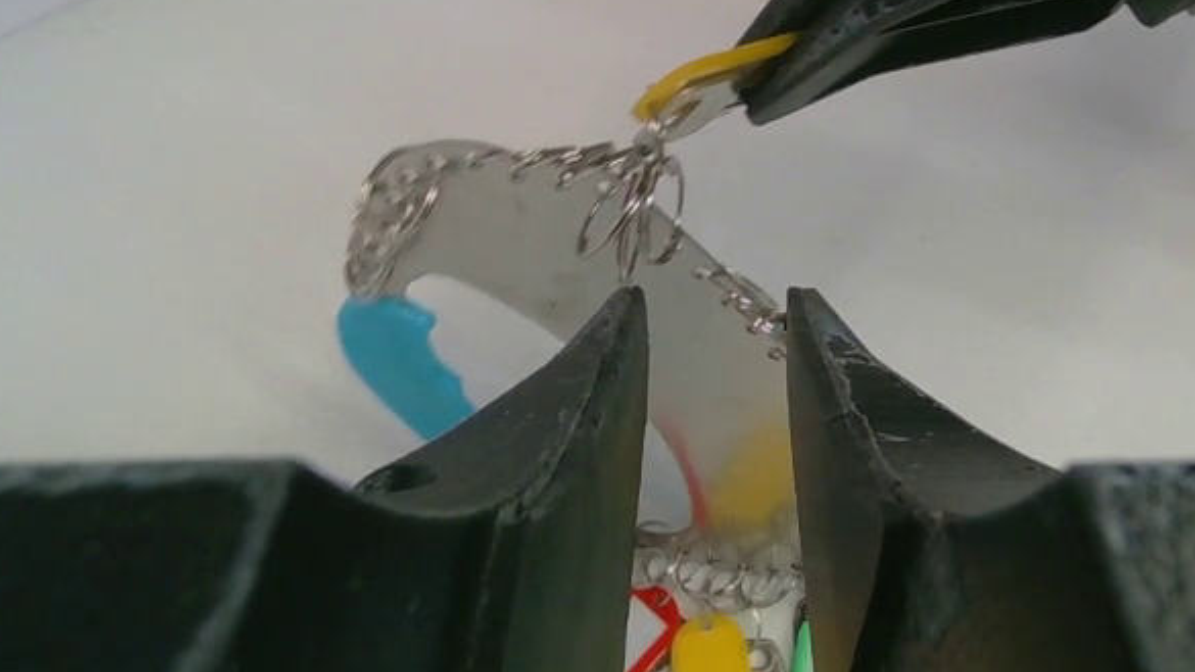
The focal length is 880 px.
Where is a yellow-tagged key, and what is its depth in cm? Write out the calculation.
Location: (718, 640)
Opposite edges: (671, 653), (748, 653)
Apparent size = 748 - 671 = 77 px
Real size ≈ 2.2 cm
Depth = focal length × real size / apparent size = 880 × 2.2 / 77 = 25.1 cm
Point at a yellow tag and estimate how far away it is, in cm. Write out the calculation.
Location: (724, 66)
Opposite edges: (633, 109), (779, 35)
Apparent size = √((779 - 633)² + (109 - 35)²) = 164 px
Real size ≈ 3.2 cm
Depth = focal length × real size / apparent size = 880 × 3.2 / 164 = 17.2 cm
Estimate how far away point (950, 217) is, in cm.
40.0
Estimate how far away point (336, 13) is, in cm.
55.2
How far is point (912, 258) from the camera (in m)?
0.381
